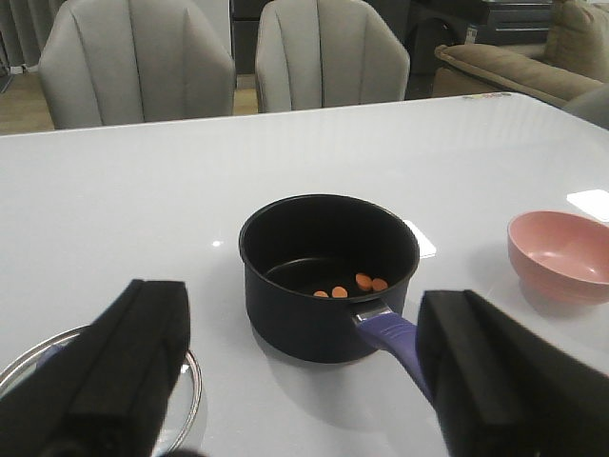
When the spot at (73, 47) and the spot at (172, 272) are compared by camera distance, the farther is the spot at (73, 47).
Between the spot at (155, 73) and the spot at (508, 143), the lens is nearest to the spot at (508, 143).
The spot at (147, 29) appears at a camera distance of 127.2 cm.
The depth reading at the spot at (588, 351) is 45.1 cm.
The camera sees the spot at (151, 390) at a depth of 8.1 cm.
